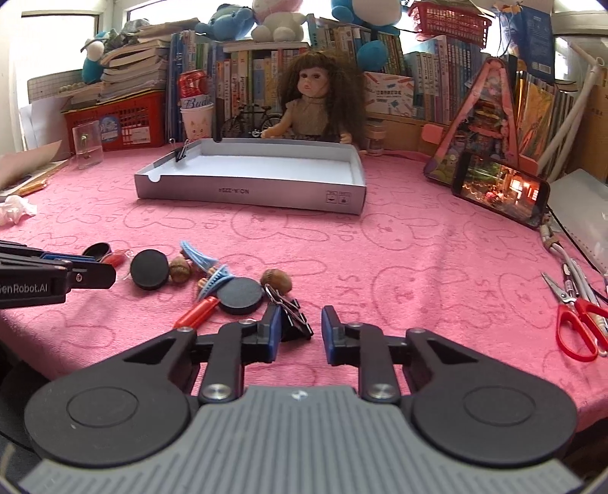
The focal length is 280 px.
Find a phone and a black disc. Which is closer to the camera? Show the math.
Phone: at (516, 194), depth ≈ 34.5 cm
Black disc: at (241, 295), depth ≈ 19.7 cm
Compare the depths: 19.7 < 34.5
Closer: black disc
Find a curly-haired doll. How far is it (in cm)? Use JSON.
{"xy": [322, 98], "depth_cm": 51.3}
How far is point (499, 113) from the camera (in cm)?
34.7
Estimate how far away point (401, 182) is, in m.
0.443
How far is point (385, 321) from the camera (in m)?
0.189
